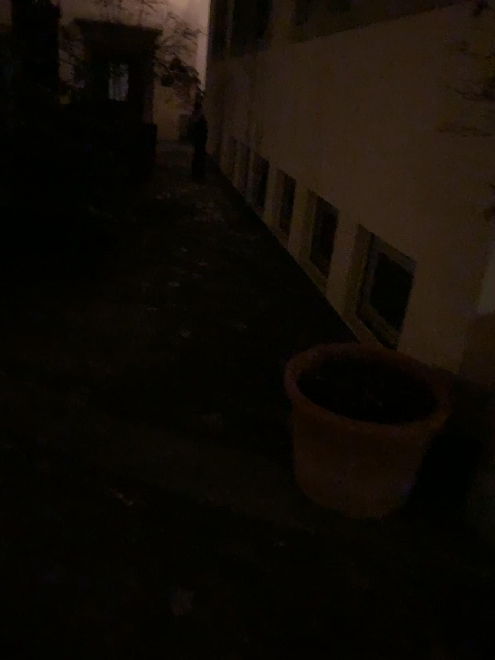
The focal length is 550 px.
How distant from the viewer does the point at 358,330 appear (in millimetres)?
3283

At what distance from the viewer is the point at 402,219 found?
2631mm

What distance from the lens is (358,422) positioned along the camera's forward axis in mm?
1749

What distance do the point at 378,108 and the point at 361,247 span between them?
81 centimetres

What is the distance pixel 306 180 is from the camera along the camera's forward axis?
13.4ft

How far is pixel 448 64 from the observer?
86.8 inches

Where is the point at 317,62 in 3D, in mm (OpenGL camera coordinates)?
(531, 1964, -4117)

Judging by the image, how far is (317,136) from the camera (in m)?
3.94

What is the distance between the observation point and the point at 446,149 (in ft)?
7.31

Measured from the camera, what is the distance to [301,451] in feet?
6.40

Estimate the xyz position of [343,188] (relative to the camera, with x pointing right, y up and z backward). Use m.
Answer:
(0.59, 0.83, -3.37)

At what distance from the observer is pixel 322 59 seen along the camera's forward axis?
4.02m

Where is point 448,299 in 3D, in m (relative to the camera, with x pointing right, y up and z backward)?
(0.80, 0.09, -2.16)

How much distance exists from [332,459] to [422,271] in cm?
102
